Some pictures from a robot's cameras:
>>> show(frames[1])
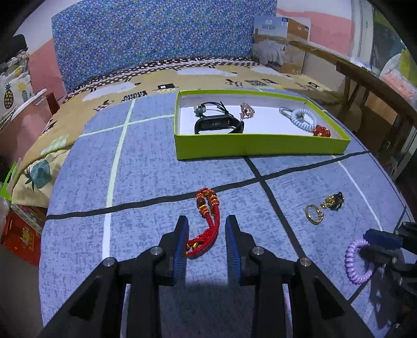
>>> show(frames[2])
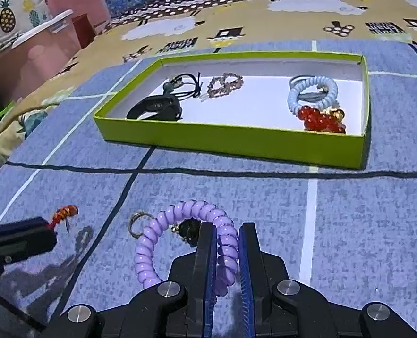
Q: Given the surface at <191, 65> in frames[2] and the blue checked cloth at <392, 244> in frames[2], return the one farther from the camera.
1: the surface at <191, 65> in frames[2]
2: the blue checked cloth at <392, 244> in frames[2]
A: 1
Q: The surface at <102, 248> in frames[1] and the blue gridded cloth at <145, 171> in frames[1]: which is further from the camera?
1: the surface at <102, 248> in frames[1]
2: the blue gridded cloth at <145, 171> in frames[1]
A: 2
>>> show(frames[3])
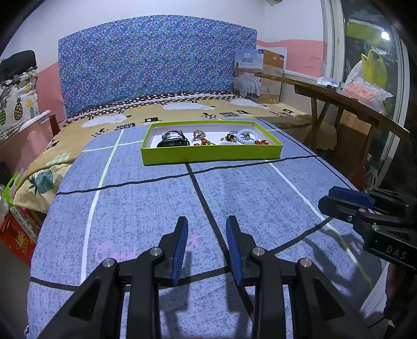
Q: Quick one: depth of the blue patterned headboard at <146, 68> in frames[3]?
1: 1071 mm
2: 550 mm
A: 1
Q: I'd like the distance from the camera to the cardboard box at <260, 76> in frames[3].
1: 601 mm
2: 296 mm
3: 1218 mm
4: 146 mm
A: 1
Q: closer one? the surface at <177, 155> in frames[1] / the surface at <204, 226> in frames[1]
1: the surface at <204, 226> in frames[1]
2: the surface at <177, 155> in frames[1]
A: 1
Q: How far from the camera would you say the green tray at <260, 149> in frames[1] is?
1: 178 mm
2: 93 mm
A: 1
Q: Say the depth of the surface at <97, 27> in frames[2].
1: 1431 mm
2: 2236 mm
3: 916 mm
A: 1
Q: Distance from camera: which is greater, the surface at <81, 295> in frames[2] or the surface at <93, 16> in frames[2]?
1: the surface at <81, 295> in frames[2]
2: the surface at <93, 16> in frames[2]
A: 2
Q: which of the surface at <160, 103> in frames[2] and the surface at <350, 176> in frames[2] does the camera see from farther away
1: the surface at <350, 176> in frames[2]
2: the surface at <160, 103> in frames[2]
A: 2
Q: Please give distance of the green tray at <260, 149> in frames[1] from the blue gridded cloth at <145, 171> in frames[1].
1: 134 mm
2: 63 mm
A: 1
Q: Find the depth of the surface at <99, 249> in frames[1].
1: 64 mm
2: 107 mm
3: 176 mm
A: 2
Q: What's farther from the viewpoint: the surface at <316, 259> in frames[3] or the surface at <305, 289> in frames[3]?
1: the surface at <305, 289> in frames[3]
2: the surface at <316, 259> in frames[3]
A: 2
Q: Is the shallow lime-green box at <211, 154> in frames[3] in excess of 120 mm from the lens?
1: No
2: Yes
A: 2
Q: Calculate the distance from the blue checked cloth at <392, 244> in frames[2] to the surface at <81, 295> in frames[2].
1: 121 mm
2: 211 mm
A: 2
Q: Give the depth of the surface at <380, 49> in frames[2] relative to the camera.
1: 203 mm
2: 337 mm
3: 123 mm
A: 2
